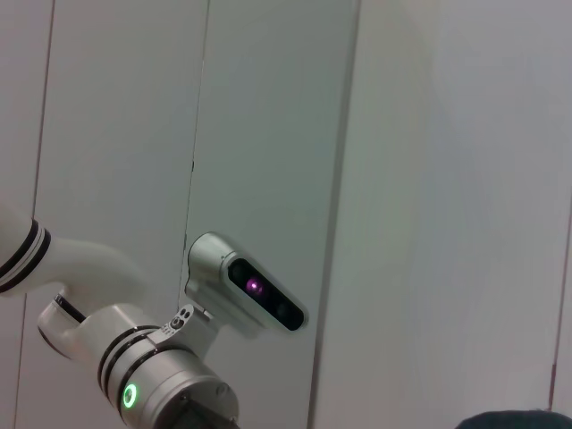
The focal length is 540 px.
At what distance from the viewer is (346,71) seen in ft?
4.615

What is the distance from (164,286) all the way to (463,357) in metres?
0.830

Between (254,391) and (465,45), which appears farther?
(254,391)

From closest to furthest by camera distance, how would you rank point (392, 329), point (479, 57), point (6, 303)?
point (479, 57)
point (392, 329)
point (6, 303)

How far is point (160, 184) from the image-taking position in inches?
53.93

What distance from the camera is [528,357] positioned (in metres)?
0.634

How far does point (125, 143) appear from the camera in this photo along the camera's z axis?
1361 mm

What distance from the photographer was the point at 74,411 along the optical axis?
134.6cm

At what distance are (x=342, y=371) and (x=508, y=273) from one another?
61.2 cm

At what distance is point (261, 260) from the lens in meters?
1.395

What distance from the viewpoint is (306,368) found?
141.1 cm

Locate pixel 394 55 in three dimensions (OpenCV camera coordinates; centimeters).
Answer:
(20.8, -32.7, 110.7)

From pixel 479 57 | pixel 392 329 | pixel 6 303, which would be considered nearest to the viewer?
pixel 479 57

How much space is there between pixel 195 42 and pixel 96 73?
257 mm

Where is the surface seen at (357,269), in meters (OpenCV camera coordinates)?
(0.143, 0.116, 1.178)

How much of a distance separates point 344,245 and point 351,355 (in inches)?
10.05

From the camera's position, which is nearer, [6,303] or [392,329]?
[392,329]

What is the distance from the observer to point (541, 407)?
0.607m

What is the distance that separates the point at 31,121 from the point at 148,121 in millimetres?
279

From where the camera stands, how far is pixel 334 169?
1.402 meters

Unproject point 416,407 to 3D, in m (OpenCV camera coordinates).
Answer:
(0.200, 0.306, 0.874)

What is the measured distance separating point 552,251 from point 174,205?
3.163 ft

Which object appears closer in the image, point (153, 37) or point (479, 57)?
point (479, 57)
